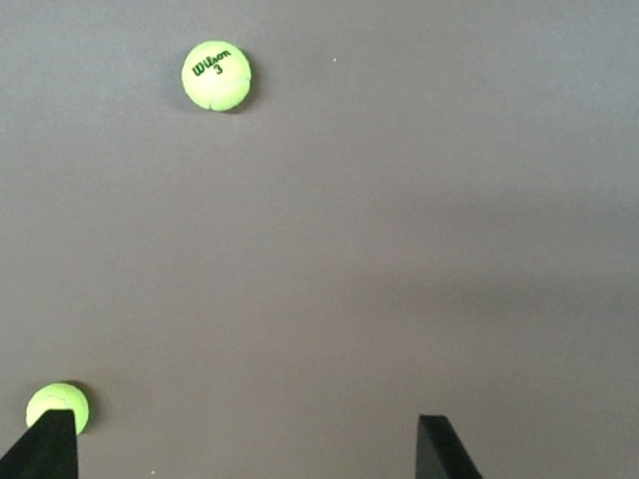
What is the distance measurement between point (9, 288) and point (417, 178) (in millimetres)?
480

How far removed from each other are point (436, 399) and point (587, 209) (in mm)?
272

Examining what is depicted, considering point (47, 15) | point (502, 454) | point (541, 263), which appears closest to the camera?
point (47, 15)

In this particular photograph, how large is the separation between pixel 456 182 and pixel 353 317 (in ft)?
0.62

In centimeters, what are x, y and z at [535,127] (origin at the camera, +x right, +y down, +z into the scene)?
(23.0, -12.0, 62.9)

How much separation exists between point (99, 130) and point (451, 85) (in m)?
0.38

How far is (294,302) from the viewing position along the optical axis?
66.0 cm

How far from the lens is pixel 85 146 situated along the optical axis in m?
0.62

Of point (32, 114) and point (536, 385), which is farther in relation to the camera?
point (536, 385)

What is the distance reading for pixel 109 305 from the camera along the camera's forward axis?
0.66 metres

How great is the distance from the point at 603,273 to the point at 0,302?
2.259 ft

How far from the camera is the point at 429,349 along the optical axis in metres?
0.68

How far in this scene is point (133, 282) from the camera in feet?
2.13

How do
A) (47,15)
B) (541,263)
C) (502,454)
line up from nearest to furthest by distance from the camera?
(47,15)
(541,263)
(502,454)

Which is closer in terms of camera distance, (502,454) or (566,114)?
(566,114)

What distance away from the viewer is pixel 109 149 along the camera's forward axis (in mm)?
619

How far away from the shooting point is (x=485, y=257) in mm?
656

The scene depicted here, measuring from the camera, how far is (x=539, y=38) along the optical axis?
0.61m

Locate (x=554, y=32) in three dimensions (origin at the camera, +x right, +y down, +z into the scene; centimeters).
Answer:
(24.4, -21.6, 61.0)

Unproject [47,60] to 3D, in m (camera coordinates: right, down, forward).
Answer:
(-0.293, -0.192, 0.598)

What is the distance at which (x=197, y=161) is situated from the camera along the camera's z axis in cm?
62.5

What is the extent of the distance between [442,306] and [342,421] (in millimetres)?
181
